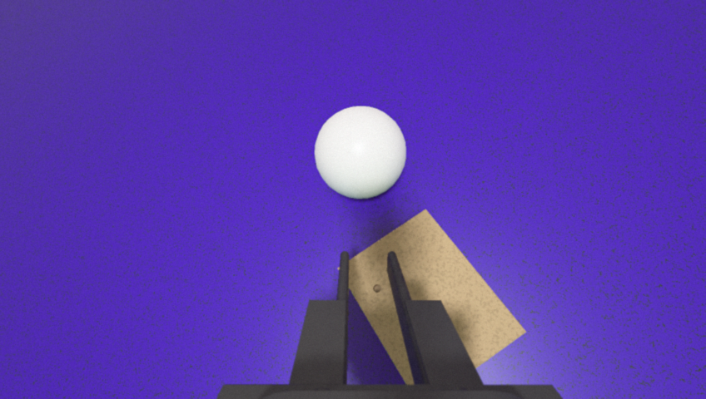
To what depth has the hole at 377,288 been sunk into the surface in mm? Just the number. 6
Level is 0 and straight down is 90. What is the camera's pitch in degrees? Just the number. 66
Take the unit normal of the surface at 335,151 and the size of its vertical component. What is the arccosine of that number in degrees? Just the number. 35
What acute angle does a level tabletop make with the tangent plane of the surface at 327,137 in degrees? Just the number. 34
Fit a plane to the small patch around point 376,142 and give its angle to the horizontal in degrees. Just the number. 34
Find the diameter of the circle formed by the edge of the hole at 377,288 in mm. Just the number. 5
